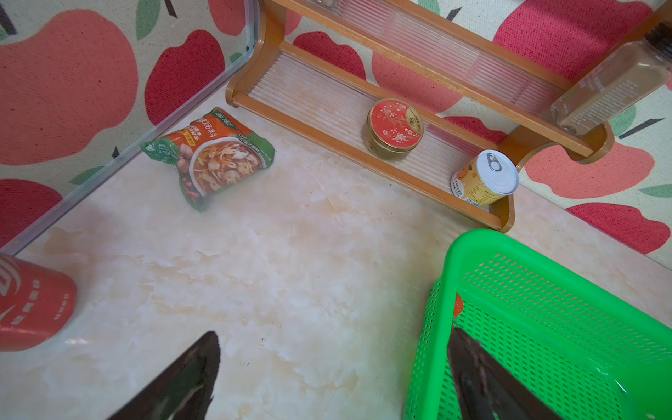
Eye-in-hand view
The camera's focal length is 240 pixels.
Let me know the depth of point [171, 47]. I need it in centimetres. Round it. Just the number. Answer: 35
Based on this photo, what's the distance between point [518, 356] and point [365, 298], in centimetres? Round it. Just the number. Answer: 22
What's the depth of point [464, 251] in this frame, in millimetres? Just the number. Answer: 258
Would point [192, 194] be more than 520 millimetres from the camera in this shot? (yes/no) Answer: No
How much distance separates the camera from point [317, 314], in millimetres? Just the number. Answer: 288
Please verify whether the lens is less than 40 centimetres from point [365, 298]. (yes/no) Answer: Yes
